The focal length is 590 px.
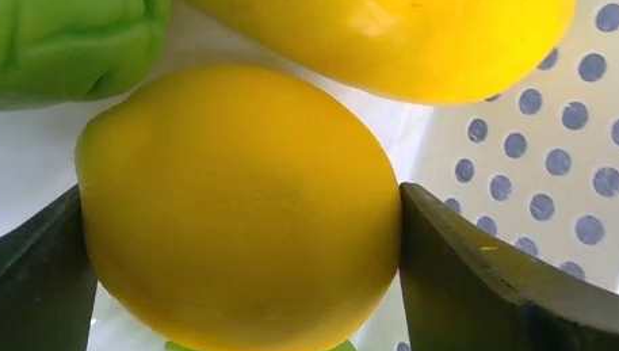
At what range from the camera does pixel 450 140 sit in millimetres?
216

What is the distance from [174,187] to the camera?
11.4 cm

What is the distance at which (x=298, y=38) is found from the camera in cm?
13.4

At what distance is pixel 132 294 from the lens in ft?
0.390

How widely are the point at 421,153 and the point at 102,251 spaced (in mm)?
138

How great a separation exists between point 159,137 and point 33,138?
0.179 feet

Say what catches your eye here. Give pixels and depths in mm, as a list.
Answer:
- round yellow fruit (237,208): 115 mm

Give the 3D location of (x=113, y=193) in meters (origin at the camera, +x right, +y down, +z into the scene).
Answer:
(-0.040, 0.004, 0.116)

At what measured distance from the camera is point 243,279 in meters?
0.116

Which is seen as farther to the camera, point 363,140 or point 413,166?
point 413,166

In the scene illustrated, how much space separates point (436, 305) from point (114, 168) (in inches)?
2.72

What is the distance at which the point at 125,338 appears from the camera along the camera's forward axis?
0.615 ft

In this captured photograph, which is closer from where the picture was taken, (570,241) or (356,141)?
(356,141)

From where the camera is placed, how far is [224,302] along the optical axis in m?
0.116

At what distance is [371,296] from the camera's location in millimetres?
129

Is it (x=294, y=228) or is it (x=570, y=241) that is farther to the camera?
(x=570, y=241)

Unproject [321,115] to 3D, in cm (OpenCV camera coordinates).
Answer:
(0.2, -1.3, 12.8)
